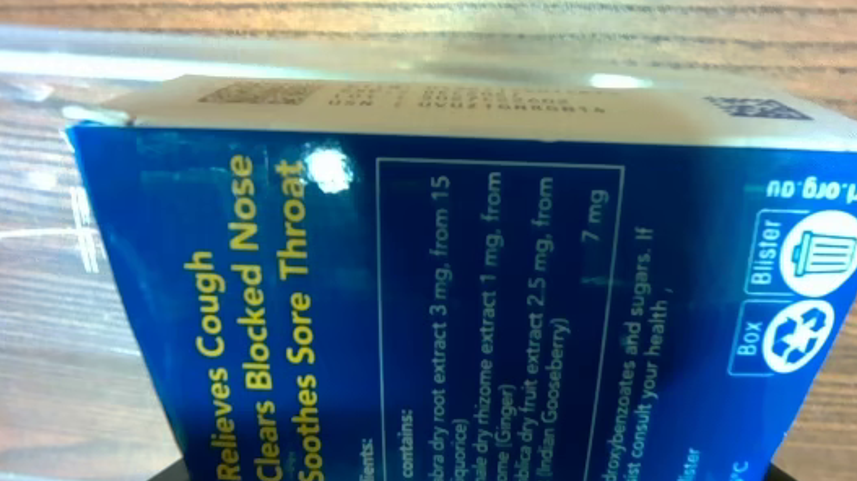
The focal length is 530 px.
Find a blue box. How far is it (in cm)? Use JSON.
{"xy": [487, 293], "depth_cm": 5.5}
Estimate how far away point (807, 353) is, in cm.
5.8
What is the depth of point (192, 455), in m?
0.064
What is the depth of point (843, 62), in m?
0.173
